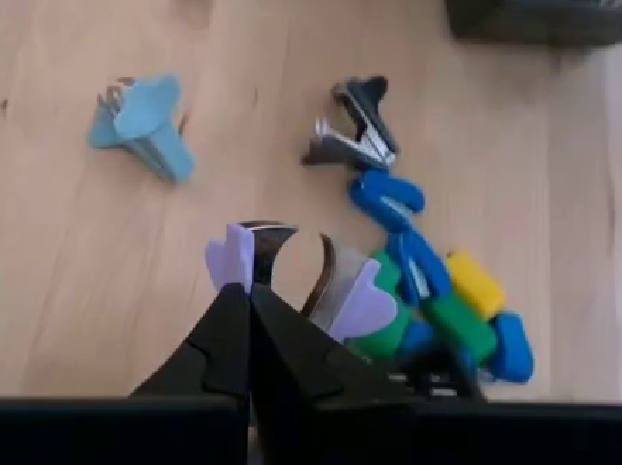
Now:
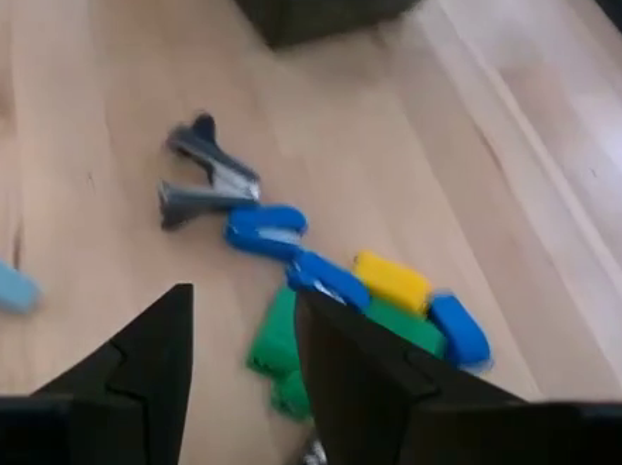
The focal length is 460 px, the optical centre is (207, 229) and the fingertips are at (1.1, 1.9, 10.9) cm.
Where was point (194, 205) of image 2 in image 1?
[339, 152]
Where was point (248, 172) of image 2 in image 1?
[391, 142]
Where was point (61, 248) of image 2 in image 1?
[215, 143]
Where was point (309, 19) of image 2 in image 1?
[506, 22]
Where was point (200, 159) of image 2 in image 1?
[358, 115]
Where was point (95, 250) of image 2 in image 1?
[241, 156]
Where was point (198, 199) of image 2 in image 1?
[345, 148]
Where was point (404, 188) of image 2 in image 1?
[516, 210]
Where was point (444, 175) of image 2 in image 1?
[557, 213]
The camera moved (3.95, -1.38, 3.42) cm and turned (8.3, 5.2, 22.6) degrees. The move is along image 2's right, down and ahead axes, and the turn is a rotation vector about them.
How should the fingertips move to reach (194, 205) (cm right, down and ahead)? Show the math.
In image 1: (339, 152)
Lens distortion: small
With the camera's turn undone = (339, 152) rotated by (-8.3, -5.2, -22.6) degrees = (268, 184)
Shift in x = 268 − 194 = 74 px
Pixels from centre = 268 − 207 = 61 px
Depth = (focal length × move right − pixels from centre × move ahead) / shift = (460 × 3.95 − 61 × 3.42) / 74 = (1817 − 208.62) / 74 = 1608.38 / 74 = 21.7 cm
Right of the camera = (x − centre x) × depth / focal length = (194 − 207) × 21.7 / 460 = -0.6 cm
Down from the camera = (y − centre y) × depth / focal length = (205 − 229) × 21.7 / 460 = -1.1 cm
From the fingertips = (right, down, depth) − fingertips = (-0.6, -1.1, 21.7) − (1.1, 1.9, 10.9) = (-1.7, -3.0, 10.8) cm
Between the fingers? no
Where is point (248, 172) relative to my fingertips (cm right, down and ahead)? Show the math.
In image 1: (391, 142)
Lens distortion: small
With the camera's turn undone = (391, 142) rotated by (-8.3, -5.2, -22.6) degrees = (309, 157)
Shift in x = 309 − 248 = 61 px
Pixels from centre = 309 − 207 = 102 px
Depth = (focal length × move right − pixels from centre × move ahead) / shift = (460 × 3.95 − 102 × 3.42) / 61 = (1817 − 348.84) / 61 = 1468.16 / 61 = 24.1 cm
Right of the camera = (x − centre x) × depth / focal length = (248 − 207) × 24.1 / 460 = 2.1 cm
Down from the camera = (y − centre y) × depth / focal length = (172 − 229) × 24.1 / 460 = -3.0 cm
From the fingertips = (right, down, depth) − fingertips = (2.1, -3.0, 24.1) − (1.1, 1.9, 10.9) = (1.0, -4.9, 13.2) cm
Between the fingers? no
